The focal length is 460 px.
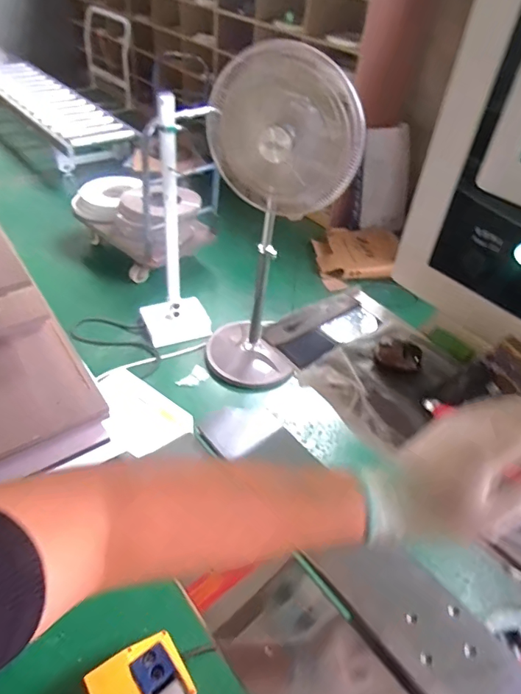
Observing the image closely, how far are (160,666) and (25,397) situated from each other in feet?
1.977

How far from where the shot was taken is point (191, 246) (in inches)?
98.88

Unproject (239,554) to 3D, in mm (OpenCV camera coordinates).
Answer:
(-16, 155, 344)

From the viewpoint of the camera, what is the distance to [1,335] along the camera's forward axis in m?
1.019

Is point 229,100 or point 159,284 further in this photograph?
point 159,284

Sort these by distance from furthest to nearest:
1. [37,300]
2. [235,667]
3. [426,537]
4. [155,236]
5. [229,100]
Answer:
[155,236]
[229,100]
[37,300]
[235,667]
[426,537]

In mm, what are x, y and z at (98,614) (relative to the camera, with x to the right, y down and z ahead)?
(-406, 672, 1158)

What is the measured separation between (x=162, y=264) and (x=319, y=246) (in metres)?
0.979

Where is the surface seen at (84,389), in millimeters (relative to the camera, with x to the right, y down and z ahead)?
(-383, 92, 1005)

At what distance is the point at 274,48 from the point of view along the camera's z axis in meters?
1.319

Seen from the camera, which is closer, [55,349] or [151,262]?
[55,349]

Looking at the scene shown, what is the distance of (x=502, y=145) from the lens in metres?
0.545

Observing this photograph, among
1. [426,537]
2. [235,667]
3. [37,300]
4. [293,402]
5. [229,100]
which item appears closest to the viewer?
[426,537]

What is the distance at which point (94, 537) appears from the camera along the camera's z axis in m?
0.284

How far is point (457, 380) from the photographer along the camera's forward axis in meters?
0.573

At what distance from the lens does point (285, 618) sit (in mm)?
709

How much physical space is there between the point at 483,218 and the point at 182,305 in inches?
68.33

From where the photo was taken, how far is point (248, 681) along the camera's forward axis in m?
0.673

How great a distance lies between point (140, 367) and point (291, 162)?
3.535ft

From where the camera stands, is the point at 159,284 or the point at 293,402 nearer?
the point at 293,402

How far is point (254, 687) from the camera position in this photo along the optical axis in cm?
67.3

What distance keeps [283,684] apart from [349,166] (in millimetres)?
1263

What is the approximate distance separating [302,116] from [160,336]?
120.5cm
